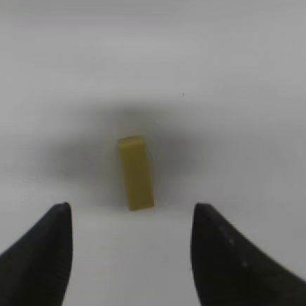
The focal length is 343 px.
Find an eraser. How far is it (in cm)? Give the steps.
Pixel: (136, 172)
Edge pixels: (130, 136), (142, 208)
Size in pixels = sqrt((142 - 130)**2 + (208 - 136)**2) = 73 px
True size ~ 3.5 cm
Distance from the camera = focal length * true size / size in pixels = 343 * 3.5 / 73 = 16.4 cm
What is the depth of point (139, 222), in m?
0.18
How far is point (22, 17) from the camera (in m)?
0.17
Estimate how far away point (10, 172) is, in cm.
17.7
